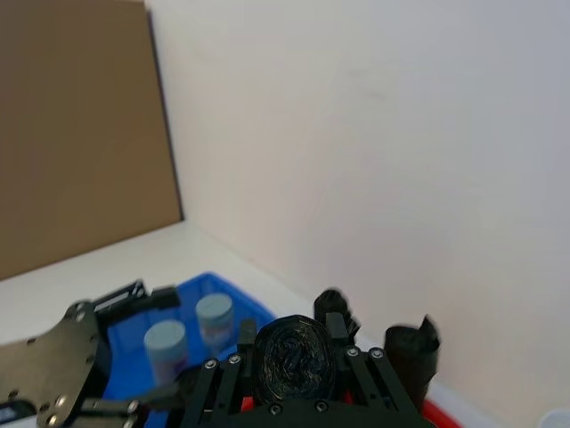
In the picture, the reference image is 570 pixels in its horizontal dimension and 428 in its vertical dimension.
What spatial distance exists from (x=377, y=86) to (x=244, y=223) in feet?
1.289

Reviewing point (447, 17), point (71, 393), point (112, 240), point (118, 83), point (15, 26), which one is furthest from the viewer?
point (112, 240)

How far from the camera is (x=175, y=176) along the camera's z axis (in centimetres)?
85.9

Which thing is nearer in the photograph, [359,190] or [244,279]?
[359,190]

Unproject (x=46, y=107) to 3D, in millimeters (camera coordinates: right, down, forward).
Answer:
(-437, -198, 643)

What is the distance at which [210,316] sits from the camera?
1.509ft

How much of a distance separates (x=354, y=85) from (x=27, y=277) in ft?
2.355

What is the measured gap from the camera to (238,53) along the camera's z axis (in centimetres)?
55.2

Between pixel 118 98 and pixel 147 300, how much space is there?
1.963ft

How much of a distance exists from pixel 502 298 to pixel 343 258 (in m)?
0.213

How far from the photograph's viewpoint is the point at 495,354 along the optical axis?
1.271ft

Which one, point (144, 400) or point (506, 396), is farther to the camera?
point (506, 396)

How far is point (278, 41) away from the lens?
0.481 meters

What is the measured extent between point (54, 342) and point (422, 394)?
11.90 inches

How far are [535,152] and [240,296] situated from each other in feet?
1.283

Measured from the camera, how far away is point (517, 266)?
34.2 cm

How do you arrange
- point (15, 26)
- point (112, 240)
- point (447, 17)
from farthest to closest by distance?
point (112, 240) > point (15, 26) > point (447, 17)

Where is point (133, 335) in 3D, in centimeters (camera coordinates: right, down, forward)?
(-21.6, 17.5, 50.4)

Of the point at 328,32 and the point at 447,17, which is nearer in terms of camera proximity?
the point at 447,17

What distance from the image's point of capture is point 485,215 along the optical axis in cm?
34.9

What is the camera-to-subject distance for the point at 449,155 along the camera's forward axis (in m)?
0.357

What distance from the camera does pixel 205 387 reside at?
0.127 m

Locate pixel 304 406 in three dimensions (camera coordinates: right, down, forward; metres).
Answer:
(0.007, 0.060, 0.110)
